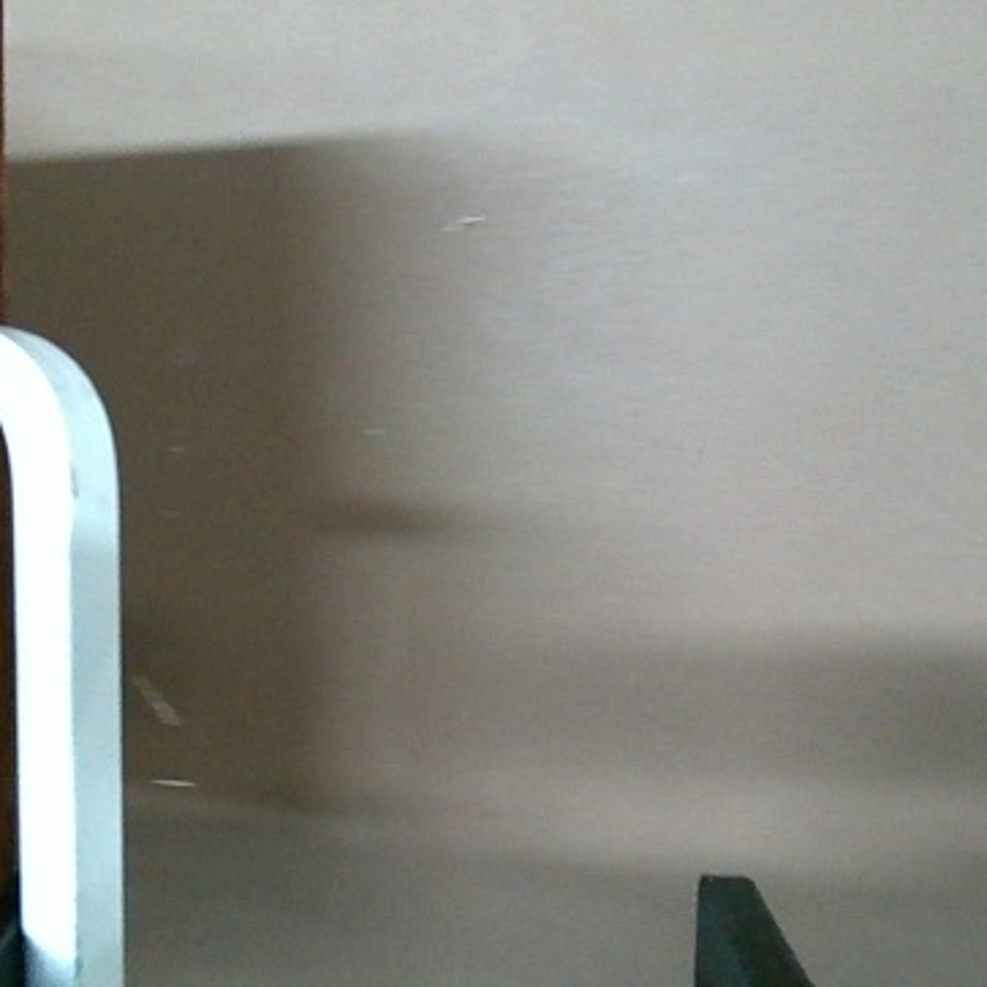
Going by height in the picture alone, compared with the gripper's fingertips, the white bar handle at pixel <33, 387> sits higher.
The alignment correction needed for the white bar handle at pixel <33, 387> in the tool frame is 3.7 cm left and 7.9 cm up.
